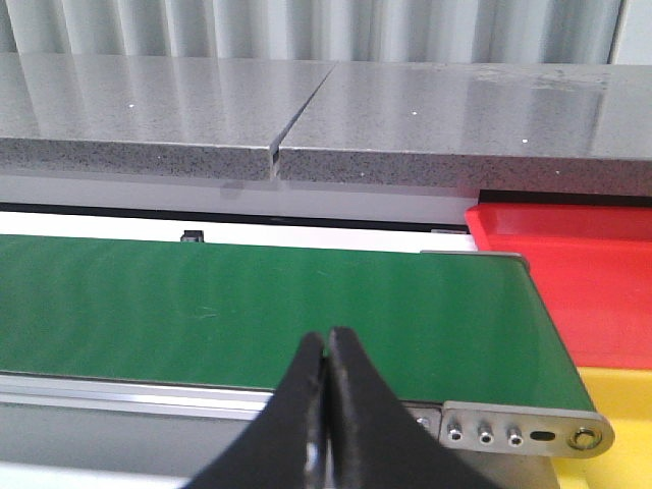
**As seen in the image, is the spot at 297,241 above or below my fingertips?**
Above.

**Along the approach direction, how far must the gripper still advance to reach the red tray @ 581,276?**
34.1 cm.

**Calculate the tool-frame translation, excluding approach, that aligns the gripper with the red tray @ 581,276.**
Right: 24.1 cm, down: 13.8 cm.

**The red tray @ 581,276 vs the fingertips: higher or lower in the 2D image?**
Higher.

